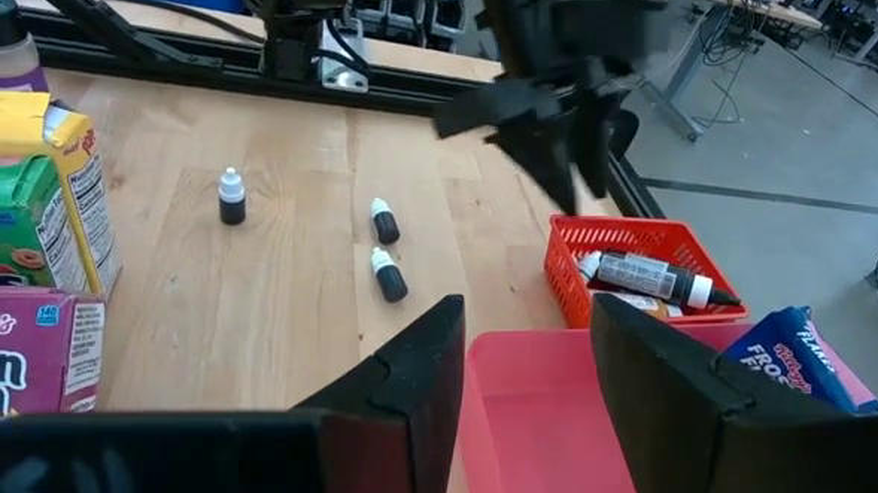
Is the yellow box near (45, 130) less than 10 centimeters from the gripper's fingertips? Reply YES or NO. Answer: NO
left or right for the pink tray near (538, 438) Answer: Right, no doubt.
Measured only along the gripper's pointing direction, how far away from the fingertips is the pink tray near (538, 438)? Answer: 16.1 centimeters in the pointing direction.
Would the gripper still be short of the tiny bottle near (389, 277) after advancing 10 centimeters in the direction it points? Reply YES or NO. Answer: YES
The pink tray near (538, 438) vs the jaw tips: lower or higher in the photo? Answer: The pink tray near (538, 438) is lower in the photo.
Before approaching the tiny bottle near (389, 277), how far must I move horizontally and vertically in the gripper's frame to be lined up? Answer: Move 7.9 centimeters to the left and 10.8 centimeters down.
